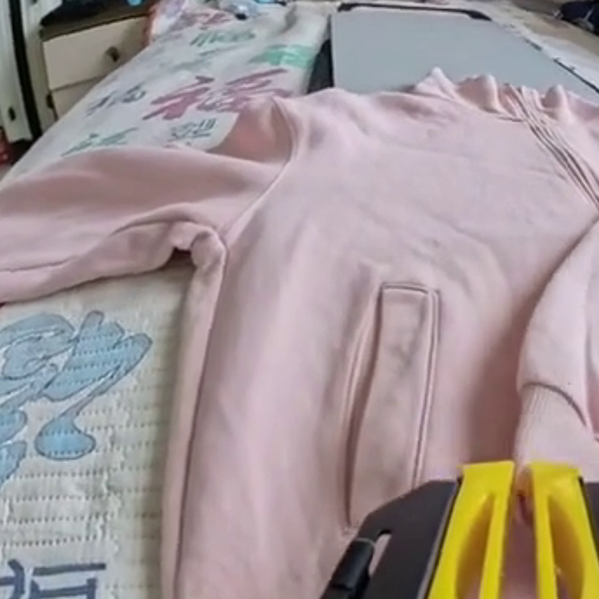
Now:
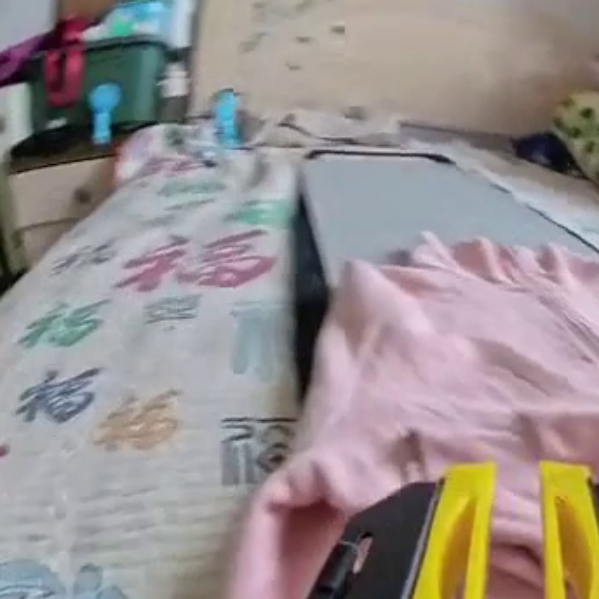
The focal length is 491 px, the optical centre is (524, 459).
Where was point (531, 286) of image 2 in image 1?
[526, 117]
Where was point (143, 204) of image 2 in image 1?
[174, 53]
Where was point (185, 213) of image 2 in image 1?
[213, 57]
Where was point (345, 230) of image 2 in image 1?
[361, 67]
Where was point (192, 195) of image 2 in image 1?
[222, 43]
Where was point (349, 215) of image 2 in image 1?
[369, 56]
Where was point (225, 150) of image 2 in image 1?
[258, 4]
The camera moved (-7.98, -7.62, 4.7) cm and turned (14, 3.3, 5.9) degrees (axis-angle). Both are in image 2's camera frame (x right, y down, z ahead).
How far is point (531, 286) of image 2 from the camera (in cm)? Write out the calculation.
In image 1: (526, 117)
Lens distortion: too large to triangulate
Estimated depth: about 58.7 cm
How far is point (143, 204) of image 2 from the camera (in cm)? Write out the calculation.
In image 1: (174, 53)
Lens distortion: too large to triangulate
Estimated depth: about 73.8 cm
